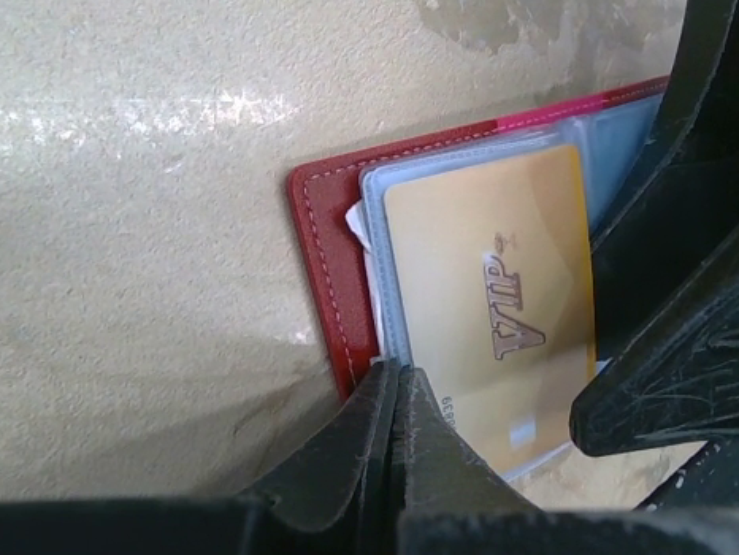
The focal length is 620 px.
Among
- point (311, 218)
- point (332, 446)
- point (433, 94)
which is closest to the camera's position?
point (332, 446)

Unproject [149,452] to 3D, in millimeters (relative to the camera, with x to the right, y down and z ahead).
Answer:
(-42, 34, 124)

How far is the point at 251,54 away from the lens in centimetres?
13.0

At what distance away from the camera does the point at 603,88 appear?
198 mm

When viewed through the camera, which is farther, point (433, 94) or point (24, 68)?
point (433, 94)

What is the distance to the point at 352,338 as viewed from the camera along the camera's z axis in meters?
0.144

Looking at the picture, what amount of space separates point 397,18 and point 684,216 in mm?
92

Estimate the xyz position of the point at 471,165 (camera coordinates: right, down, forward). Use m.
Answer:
(0.024, -0.026, 0.142)

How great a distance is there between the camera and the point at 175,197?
123mm

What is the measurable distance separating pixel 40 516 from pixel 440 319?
11.8 cm

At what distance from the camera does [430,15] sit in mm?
155

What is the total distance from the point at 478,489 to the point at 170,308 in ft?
0.241

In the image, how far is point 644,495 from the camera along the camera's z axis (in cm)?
23.1

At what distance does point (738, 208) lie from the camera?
162 millimetres

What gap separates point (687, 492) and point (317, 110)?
0.220 metres

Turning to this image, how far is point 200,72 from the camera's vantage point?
124mm

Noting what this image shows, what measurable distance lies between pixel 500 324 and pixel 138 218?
0.086m

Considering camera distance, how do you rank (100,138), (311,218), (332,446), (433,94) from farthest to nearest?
(433,94) > (311,218) > (100,138) > (332,446)

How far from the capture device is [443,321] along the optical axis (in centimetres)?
14.7

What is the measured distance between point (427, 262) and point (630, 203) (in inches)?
2.38

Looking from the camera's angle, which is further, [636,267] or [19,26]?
[636,267]

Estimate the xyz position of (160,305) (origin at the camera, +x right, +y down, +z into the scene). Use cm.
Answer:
(-4.0, 0.5, 12.3)

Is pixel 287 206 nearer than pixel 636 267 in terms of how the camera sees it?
Yes
